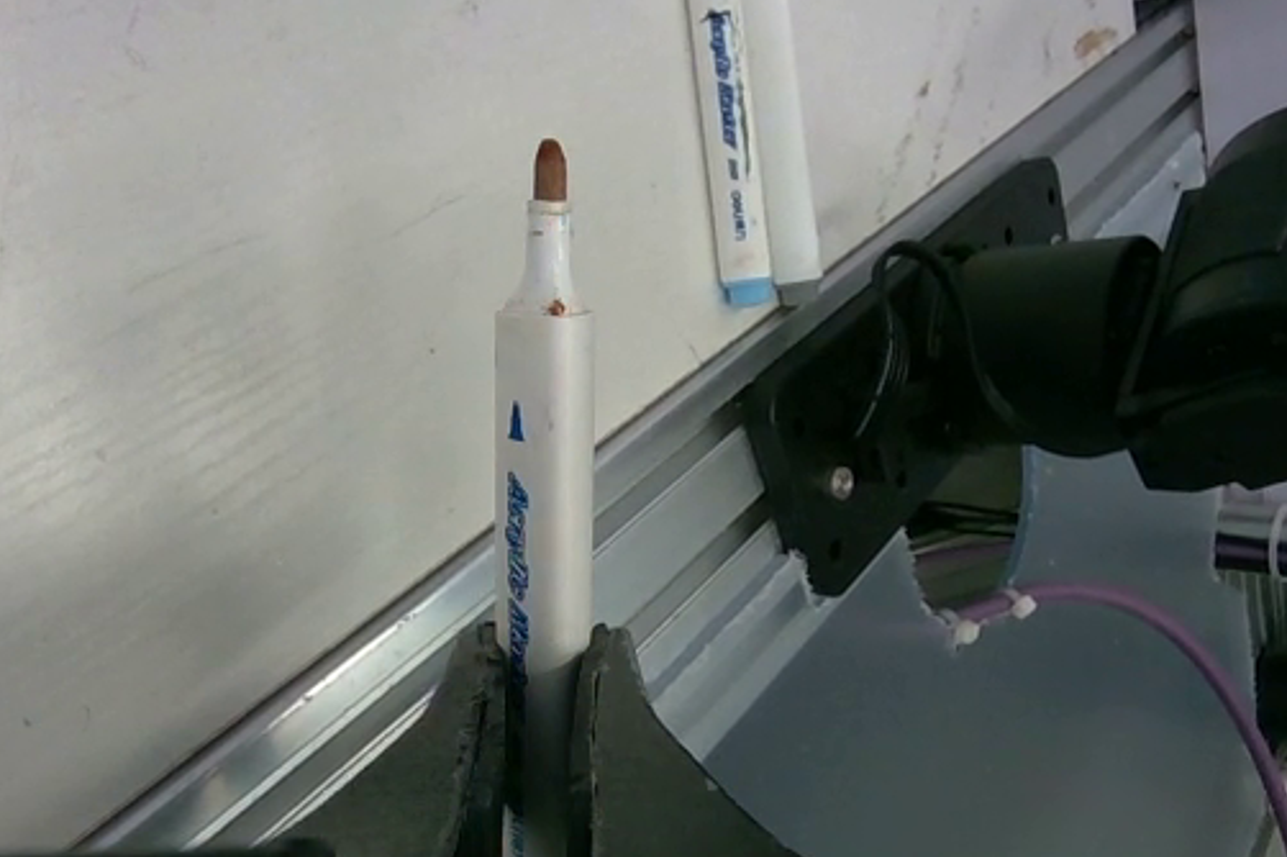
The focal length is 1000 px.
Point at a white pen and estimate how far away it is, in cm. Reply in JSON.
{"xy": [544, 458], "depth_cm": 11.8}
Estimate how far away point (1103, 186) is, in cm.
43.7
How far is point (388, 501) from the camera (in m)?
0.199
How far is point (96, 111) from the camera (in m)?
0.157
